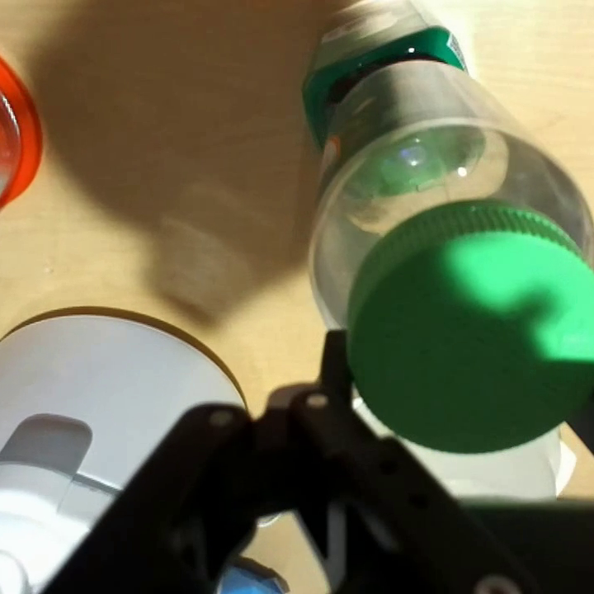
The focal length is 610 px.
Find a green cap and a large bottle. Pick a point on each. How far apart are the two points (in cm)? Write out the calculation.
Green cap: pixel (483, 312), depth ≈ 12.7 cm
Large bottle: pixel (454, 254), depth ≈ 12.2 cm
Offset across the image ≈ 1.4 cm
Depth offset = 12.7 - 12.2 = 0.5 cm
Straight-line distance = sqrt(offset across the image^2 + depth offset^2) = sqrt(1.4^2 + 0.5^2) = 1.5 cm
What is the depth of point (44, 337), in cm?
52.3
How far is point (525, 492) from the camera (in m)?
0.504
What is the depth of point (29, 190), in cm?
51.1
